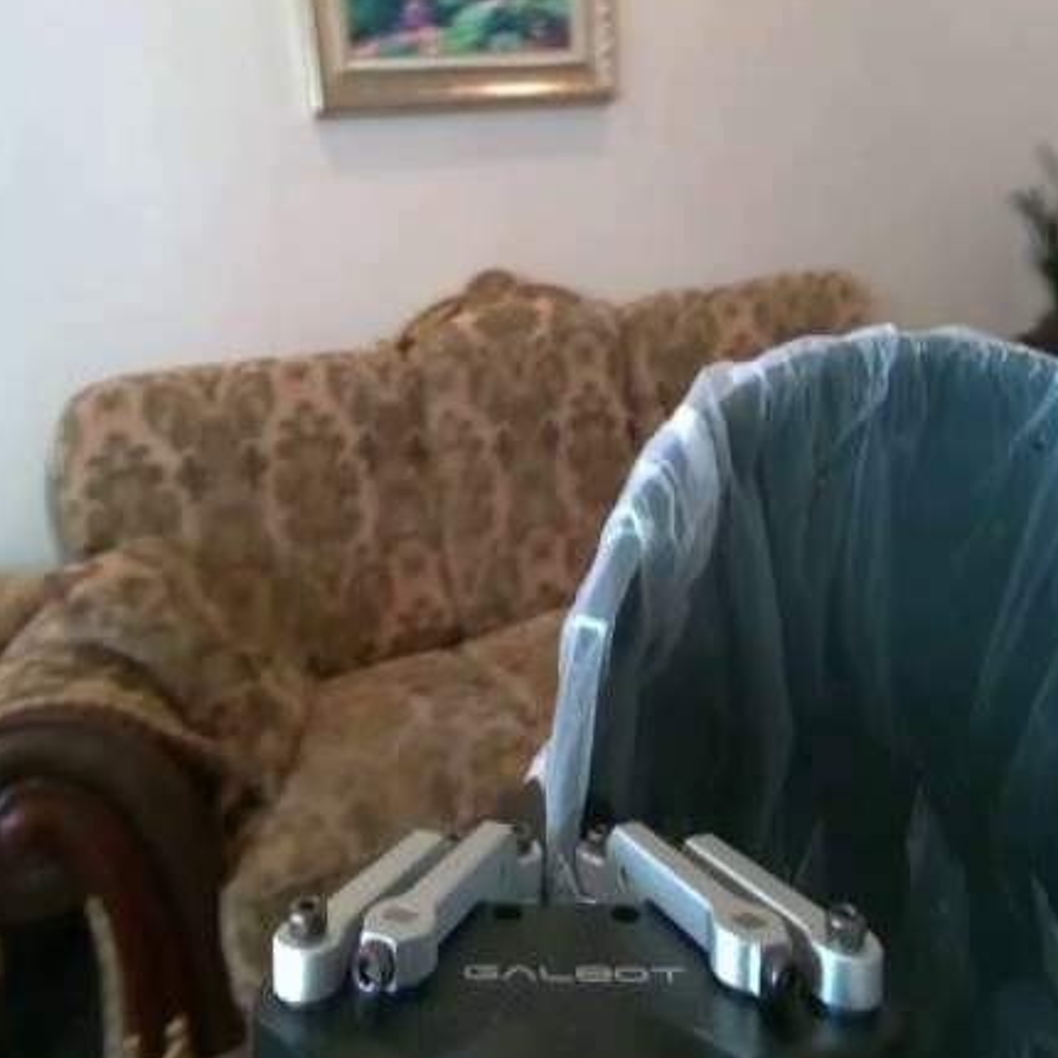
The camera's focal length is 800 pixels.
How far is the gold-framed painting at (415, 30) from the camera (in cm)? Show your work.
Physical size ≈ 78.9 cm
Opposite edges: (308, 30), (613, 30)
Size in the image = 613 − 308 = 305 px
Distance = focal length × physical size ÷ size in the image = 800 × 78.9 ÷ 305 = 207.0 cm
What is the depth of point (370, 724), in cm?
137.7
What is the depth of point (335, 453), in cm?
167.0
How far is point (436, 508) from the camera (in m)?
1.758
